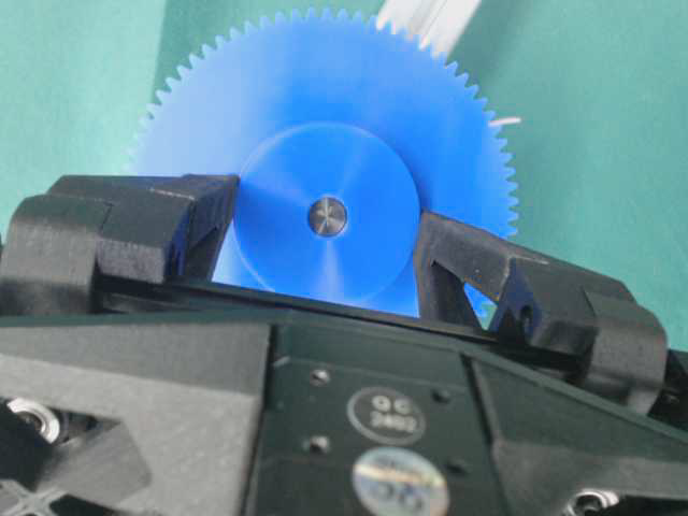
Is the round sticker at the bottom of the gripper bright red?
No, it's silvery.

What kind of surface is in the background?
It is a plain green surface.

When you look at this picture and think about how far things are from the camera, which would you say is nearer, the point at (x=492, y=398) or the gear located at (x=324, y=161)? Reply in plain English.
Of the point at (x=492, y=398) and the gear located at (x=324, y=161), the one in front from the camera's view is the point at (x=492, y=398).

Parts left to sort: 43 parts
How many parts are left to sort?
43 parts

If I drew a straight line from the point at (x=189, y=334) to the point at (x=462, y=17), how long would it be? Reply in plain English.
A straight line from the point at (x=189, y=334) to the point at (x=462, y=17) would be 173 millimeters long.

How long would a straight line from the spot located at (x=328, y=218) to the gear located at (x=324, y=161) be? Reply in plain English.
The 3D distance between the spot located at (x=328, y=218) and the gear located at (x=324, y=161) comes to 16 millimeters.

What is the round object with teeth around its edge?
A gear

